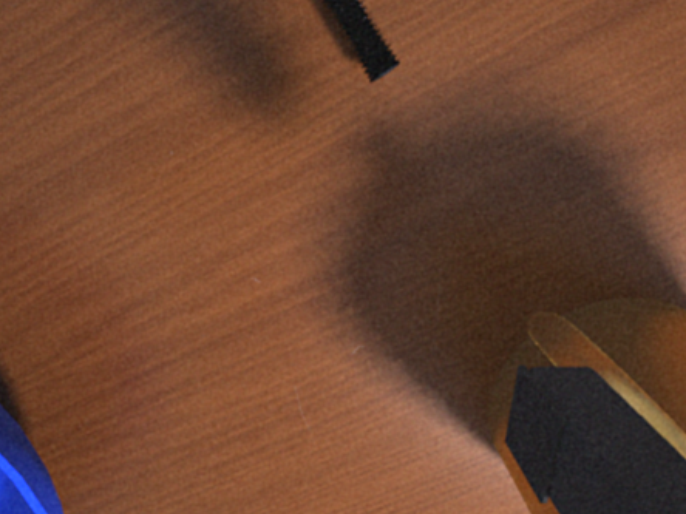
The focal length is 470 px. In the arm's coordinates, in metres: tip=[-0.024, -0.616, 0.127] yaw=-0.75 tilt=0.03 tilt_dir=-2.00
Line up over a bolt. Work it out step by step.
Bolt: pixel (348, 10)
Going straight down, the gripper lands at: (266, 257)
Offset right in the image ≈ 0.024 m
Offset up in the image ≈ 0.074 m
Image right, in the arm's axes = (cos(yaw), sin(yaw)) = (cos(-0.75), sin(-0.75)) = (0.732, -0.682)
Image up, in the arm's axes = (-sin(yaw), cos(yaw)) = (0.682, 0.732)
Move = offset right × image right + offset up × image up = 0.024 × (0.732, -0.682) + 0.074 × (0.682, 0.732) = (0.068, 0.038) m
Target = tip + move = (-0.024, -0.616) + (0.068, 0.038) = (0.044, -0.578) m
Length of the move = √(0.068² + 0.038²) = 0.078 m
Lined up to begin with (within 0.02 m)? 0.078 ≥ 0.02, so no
